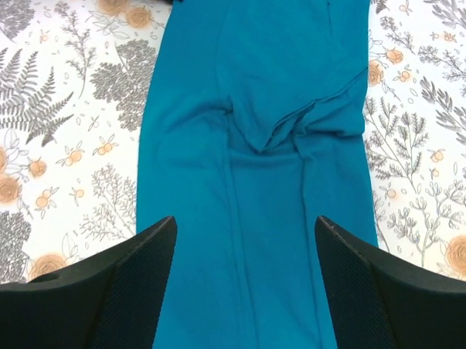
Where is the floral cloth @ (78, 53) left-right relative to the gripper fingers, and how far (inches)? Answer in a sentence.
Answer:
I need to move sideways to line up with the floral cloth, and the move is 8 in to the left.
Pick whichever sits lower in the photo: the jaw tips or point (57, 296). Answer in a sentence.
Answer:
Point (57, 296) is lower in the photo.
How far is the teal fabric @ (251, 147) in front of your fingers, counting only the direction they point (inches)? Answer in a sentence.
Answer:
Only counting the approach direction, the teal fabric is forward of the fingertip plane by 6 in.
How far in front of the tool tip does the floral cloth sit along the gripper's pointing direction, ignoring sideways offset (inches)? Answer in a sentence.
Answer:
Ignoring sideways offset, the floral cloth is ahead of the fingertips along the gripper's axis by 10 in.
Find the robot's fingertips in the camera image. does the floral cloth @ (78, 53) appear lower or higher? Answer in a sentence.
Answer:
In the camera image, the floral cloth @ (78, 53) appears higher than the robot's fingertips.
